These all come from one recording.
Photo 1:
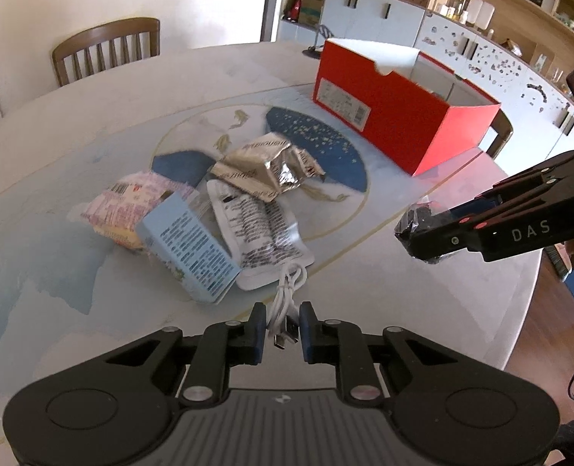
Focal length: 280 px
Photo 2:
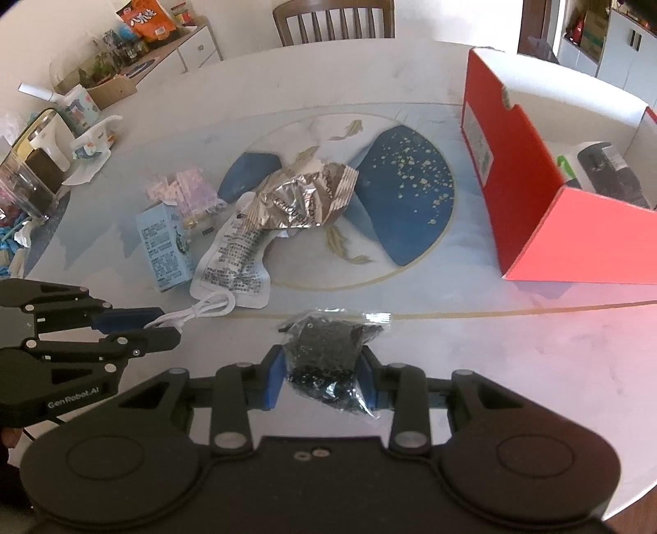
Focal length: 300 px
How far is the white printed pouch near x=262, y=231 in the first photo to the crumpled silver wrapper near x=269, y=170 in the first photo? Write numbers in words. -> five centimetres
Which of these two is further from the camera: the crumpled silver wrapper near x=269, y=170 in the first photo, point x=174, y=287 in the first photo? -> the crumpled silver wrapper near x=269, y=170 in the first photo
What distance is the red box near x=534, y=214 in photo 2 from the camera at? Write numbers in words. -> sixteen centimetres
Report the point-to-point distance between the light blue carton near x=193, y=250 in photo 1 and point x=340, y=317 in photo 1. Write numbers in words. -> twelve centimetres
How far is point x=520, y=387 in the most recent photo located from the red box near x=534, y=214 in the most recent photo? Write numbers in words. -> twelve centimetres
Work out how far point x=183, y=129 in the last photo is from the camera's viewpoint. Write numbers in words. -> forty centimetres
